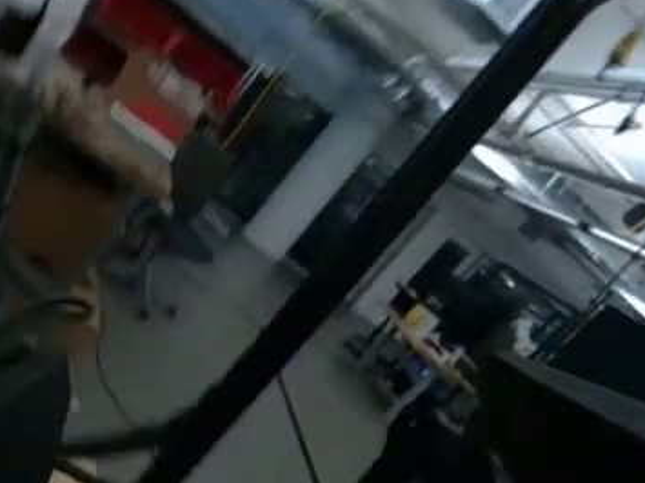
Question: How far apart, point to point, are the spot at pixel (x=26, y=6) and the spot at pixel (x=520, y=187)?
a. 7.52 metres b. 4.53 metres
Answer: b.

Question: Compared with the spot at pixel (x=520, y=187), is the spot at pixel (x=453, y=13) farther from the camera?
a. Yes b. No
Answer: b.

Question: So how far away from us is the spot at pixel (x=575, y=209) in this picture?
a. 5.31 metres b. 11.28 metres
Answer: a.

